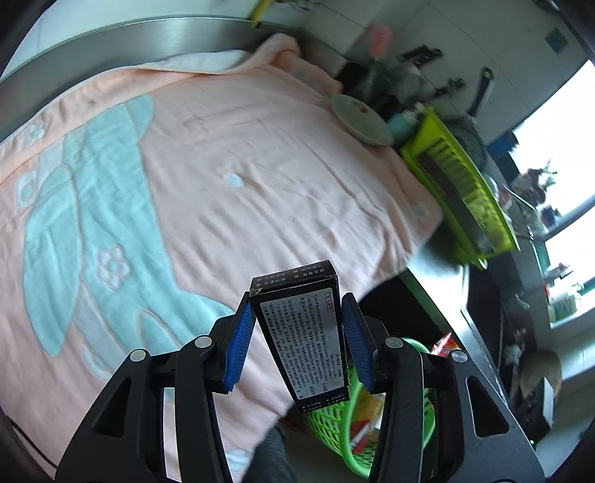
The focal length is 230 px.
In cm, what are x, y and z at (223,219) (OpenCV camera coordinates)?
(-8.0, -2.2, 23.2)

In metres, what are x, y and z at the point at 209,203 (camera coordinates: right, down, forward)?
(-0.097, -0.040, 0.231)

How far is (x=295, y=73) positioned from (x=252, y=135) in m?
0.32

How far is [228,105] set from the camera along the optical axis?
313 mm

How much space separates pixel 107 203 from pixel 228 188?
0.14 m

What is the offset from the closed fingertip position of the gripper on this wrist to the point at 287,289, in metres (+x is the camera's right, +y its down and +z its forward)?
(-0.006, -0.011, -0.020)

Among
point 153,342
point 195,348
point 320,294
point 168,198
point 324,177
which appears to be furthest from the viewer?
point 324,177

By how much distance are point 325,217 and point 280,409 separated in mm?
237

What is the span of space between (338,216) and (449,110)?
61.8cm

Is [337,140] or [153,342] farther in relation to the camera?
[337,140]

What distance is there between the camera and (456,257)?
51.7 cm

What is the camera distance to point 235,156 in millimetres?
276

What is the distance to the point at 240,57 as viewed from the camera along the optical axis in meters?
0.35

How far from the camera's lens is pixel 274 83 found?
40.4 centimetres

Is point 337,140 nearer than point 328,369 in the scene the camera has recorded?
No

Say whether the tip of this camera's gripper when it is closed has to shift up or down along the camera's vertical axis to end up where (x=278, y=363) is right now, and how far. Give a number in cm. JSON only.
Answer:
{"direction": "down", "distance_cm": 4.0}

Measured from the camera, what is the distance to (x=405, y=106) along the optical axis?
515 millimetres

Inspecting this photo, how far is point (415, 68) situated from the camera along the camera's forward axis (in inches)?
20.27

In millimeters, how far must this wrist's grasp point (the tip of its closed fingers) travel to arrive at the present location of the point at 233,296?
98

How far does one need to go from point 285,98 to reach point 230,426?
1.685 feet

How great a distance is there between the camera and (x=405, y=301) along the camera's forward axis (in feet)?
1.40

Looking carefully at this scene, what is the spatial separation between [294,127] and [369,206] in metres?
0.19

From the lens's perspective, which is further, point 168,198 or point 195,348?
point 168,198

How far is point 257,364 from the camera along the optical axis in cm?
18.5

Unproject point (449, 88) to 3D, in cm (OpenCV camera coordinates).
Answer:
(46.5, -47.1, 48.1)

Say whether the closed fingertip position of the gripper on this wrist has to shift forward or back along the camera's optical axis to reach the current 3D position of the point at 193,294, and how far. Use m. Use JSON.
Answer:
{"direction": "forward", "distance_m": 0.055}

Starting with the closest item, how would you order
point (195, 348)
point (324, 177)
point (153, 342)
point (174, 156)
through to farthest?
1. point (195, 348)
2. point (153, 342)
3. point (174, 156)
4. point (324, 177)
